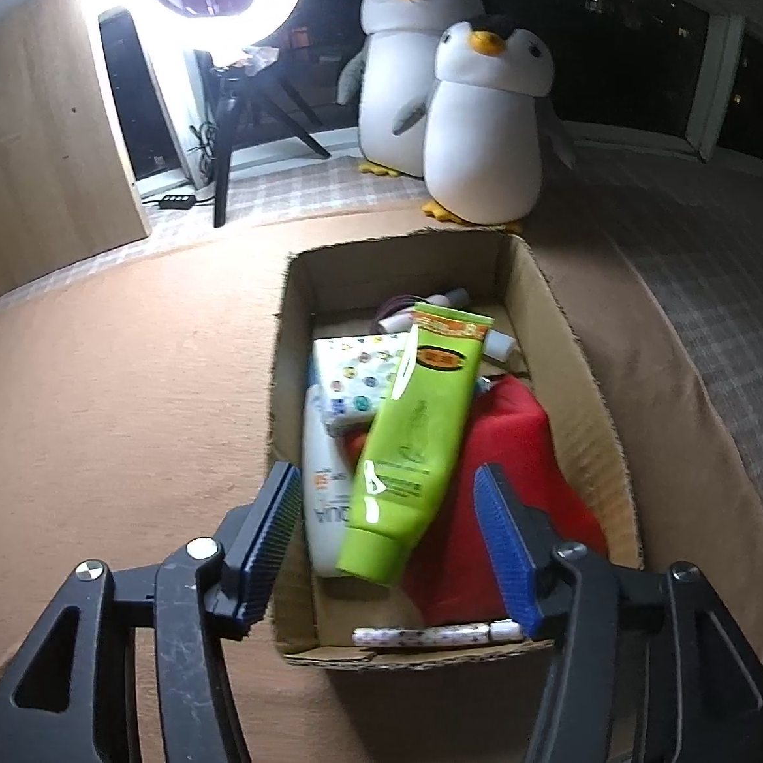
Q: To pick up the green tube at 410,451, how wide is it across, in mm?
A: around 43mm
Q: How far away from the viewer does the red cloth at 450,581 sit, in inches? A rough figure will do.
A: around 6in
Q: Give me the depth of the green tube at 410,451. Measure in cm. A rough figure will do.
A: around 18cm
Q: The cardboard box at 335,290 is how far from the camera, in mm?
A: around 308mm
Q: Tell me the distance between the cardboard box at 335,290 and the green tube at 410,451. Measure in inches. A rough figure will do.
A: around 7in
